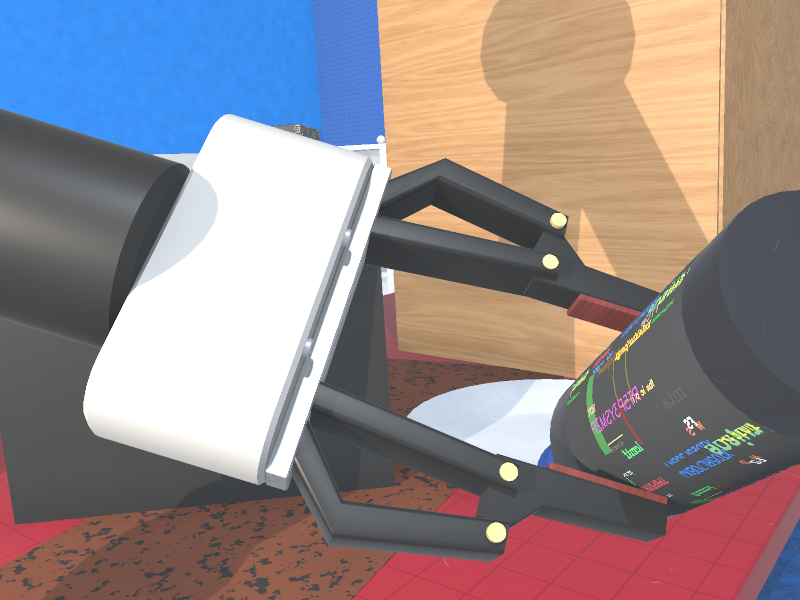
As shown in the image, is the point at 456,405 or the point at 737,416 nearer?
the point at 737,416

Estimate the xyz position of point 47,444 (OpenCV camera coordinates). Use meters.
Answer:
(-0.273, 0.112, 0.588)

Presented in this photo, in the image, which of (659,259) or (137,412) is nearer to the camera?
(137,412)

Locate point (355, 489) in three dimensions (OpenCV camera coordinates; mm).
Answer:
(-36, 155, 621)

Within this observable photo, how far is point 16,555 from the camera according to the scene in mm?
547

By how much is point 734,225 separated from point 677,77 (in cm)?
67.6

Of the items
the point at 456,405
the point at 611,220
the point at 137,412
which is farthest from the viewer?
the point at 611,220

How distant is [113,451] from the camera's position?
59.5 centimetres

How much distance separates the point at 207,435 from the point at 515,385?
2.153 ft

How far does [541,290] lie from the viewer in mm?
221

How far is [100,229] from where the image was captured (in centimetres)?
18.2

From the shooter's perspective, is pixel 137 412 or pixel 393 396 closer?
pixel 137 412

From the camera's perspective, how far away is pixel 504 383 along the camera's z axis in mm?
811

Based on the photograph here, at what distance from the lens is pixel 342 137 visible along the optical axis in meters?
4.626

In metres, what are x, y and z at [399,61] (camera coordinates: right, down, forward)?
(-0.001, -0.310, 0.989)

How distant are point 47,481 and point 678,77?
680 mm

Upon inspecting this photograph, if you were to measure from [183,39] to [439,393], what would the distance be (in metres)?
3.785

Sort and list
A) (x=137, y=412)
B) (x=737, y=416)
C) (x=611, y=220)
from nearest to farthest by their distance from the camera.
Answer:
(x=737, y=416)
(x=137, y=412)
(x=611, y=220)

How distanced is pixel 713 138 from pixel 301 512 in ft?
1.720

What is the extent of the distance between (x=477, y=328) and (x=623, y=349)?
795mm

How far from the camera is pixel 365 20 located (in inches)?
169.27

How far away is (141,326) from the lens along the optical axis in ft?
0.597

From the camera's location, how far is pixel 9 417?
58.2cm
